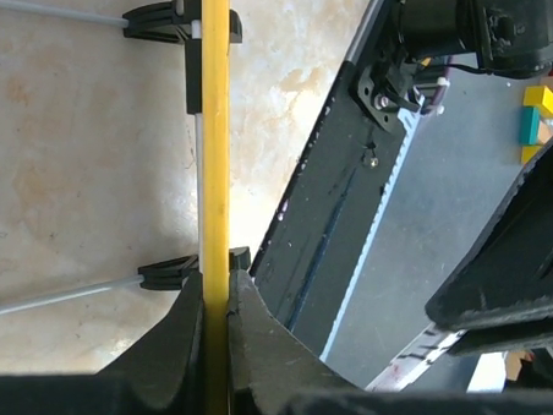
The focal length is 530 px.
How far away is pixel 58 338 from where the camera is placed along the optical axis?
0.282m

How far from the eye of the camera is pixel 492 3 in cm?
40.8

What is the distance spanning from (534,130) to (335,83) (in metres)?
0.444

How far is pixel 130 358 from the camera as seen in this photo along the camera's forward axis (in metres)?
0.085

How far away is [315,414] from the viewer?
0.033 m

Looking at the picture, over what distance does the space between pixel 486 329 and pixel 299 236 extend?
0.245 m

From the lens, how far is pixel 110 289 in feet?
0.999

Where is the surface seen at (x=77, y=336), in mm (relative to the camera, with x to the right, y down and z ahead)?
(-114, 74, 291)

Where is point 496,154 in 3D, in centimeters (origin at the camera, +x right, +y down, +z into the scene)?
(28.2, -6.8, 72.0)

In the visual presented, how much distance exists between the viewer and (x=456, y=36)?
0.458 metres

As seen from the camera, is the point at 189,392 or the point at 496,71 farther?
the point at 496,71

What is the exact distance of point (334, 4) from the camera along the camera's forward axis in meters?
0.438

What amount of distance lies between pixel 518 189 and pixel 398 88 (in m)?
0.303

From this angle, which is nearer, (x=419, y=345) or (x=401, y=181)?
(x=419, y=345)

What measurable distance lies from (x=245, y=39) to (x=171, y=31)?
0.073 metres

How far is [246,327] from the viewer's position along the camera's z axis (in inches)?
3.93

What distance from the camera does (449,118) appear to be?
1.997 feet

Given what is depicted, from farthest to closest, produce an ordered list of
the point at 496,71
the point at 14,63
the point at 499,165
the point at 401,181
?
the point at 499,165 → the point at 401,181 → the point at 496,71 → the point at 14,63

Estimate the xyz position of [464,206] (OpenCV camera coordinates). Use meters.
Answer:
(0.223, -0.001, 0.662)

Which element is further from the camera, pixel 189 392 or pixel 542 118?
pixel 542 118

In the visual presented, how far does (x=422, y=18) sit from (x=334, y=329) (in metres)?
0.281

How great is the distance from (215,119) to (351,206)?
1.228 feet

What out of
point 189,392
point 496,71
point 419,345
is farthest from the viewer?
point 496,71
